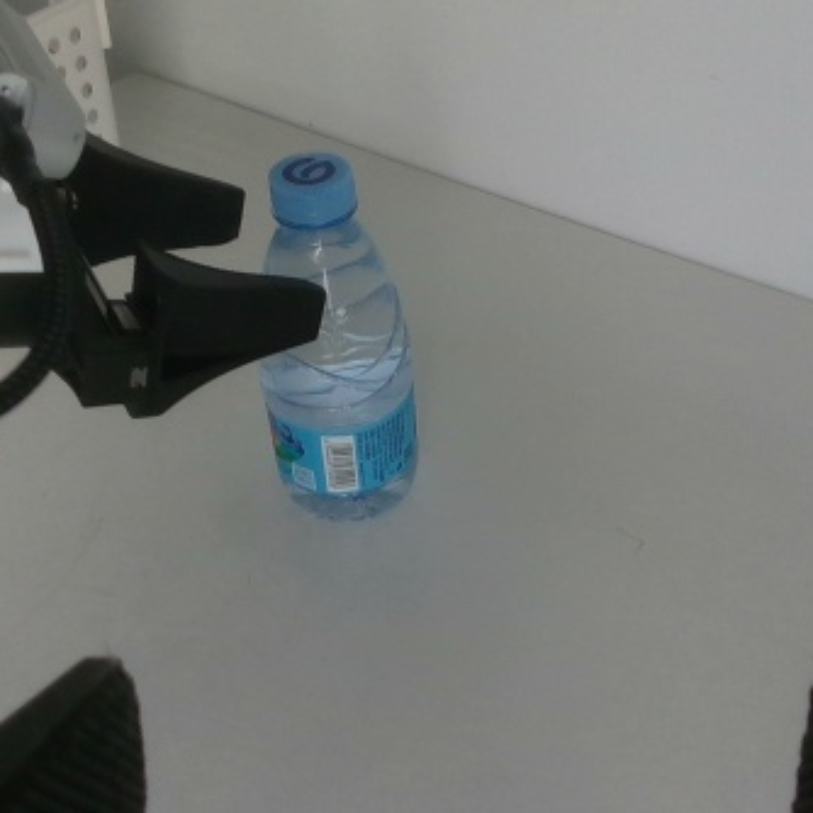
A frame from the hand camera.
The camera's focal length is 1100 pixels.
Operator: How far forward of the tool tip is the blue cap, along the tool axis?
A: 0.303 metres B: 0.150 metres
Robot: A
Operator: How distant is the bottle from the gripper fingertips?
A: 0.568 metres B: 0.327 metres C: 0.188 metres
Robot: B
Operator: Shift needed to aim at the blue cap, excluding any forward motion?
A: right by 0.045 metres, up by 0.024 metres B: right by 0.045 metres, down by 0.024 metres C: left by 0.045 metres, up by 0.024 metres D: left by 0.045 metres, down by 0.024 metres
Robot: C
